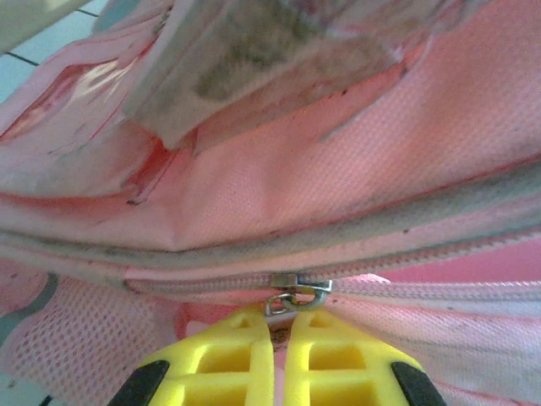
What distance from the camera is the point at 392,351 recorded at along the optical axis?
68 millimetres

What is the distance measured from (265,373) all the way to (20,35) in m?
0.483

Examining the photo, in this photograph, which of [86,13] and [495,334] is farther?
[86,13]

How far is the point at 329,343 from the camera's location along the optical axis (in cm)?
7.2

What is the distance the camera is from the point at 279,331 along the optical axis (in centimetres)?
8.4

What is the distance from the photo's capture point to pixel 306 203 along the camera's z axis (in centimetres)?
8.3

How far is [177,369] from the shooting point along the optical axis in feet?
0.204

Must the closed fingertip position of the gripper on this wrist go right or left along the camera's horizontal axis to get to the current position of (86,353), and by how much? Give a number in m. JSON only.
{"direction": "left", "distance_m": 0.067}

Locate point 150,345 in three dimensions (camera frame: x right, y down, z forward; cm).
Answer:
(-4.2, 5.0, 11.7)

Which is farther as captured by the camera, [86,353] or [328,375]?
[86,353]

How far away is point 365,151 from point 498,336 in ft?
0.224

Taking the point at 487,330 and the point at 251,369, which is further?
the point at 487,330

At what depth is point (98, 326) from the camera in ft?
0.400

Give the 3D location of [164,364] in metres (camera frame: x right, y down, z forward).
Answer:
(-0.020, 0.031, 0.063)

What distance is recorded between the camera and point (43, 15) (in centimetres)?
39.8

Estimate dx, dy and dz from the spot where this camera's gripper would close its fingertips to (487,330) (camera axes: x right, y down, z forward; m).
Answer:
(0.061, 0.001, 0.000)

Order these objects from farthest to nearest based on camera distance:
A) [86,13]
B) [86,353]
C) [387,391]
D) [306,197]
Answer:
[86,13] → [86,353] → [306,197] → [387,391]

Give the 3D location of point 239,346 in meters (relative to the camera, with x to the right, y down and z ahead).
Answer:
(-0.006, 0.030, 0.072)

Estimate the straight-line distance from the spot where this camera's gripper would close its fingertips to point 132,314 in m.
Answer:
0.057

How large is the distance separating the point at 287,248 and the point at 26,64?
0.398 m

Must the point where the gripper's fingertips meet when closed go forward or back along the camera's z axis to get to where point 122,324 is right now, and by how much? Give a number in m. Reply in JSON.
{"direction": "forward", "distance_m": 0.027}

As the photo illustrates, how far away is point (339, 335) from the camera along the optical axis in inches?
2.94

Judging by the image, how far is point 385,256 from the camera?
0.252ft

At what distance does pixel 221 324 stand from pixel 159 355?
1.7 cm

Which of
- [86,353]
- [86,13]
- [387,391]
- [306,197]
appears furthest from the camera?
[86,13]

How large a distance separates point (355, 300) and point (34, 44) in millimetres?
443

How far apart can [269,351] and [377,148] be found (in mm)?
50
